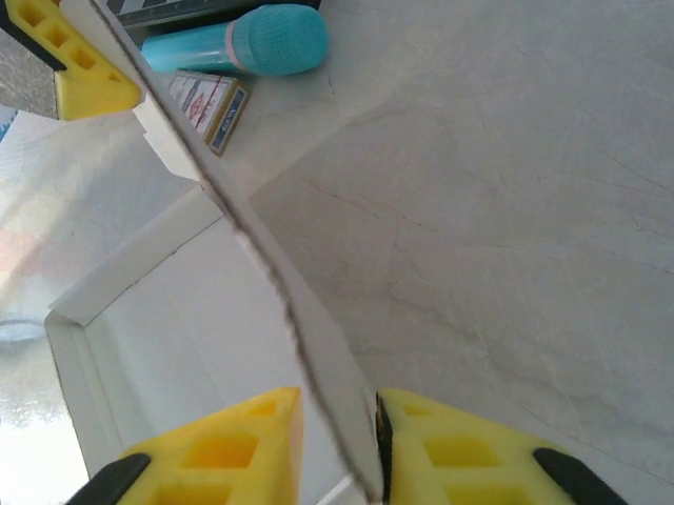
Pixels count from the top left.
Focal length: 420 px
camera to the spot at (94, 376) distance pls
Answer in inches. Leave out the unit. 12
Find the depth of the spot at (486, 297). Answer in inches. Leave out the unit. 8
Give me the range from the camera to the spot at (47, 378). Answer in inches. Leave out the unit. 15
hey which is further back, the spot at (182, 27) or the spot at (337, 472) spot at (182, 27)
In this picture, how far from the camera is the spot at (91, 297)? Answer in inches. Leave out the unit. 13
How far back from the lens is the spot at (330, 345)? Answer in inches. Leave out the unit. 9
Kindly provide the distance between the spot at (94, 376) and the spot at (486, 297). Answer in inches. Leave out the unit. 11
